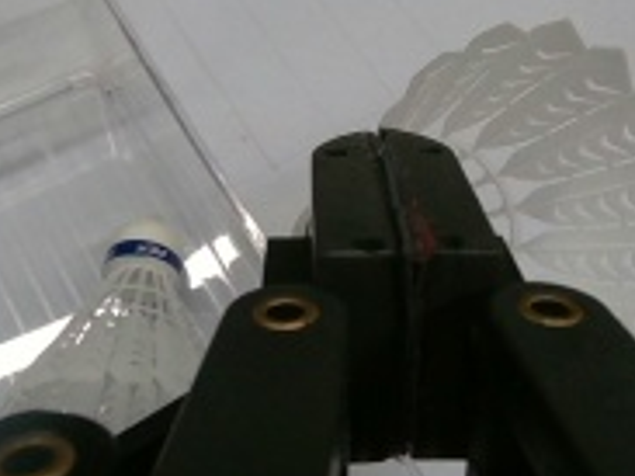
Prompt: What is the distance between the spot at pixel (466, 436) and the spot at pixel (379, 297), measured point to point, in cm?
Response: 2.0 centimetres

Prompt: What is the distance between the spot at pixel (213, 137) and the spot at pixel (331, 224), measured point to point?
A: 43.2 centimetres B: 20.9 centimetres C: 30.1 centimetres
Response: B: 20.9 centimetres

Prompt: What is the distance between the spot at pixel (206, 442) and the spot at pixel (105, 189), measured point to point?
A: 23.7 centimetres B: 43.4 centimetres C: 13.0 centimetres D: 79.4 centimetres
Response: A: 23.7 centimetres

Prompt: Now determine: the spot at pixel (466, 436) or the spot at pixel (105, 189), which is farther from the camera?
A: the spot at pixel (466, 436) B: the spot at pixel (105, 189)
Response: B: the spot at pixel (105, 189)

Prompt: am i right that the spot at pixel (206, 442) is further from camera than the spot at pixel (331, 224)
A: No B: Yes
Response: A: No

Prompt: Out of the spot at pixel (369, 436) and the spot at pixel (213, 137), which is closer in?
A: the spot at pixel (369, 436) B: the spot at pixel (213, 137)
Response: A: the spot at pixel (369, 436)

